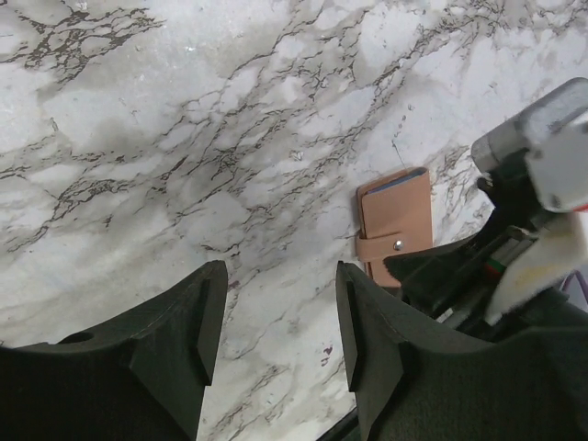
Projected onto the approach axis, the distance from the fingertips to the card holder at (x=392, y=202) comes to 12.8cm.
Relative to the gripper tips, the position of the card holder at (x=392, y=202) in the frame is higher.
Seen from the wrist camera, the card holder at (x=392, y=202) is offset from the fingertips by 8.7cm right.
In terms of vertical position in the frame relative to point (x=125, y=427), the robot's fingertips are further up.
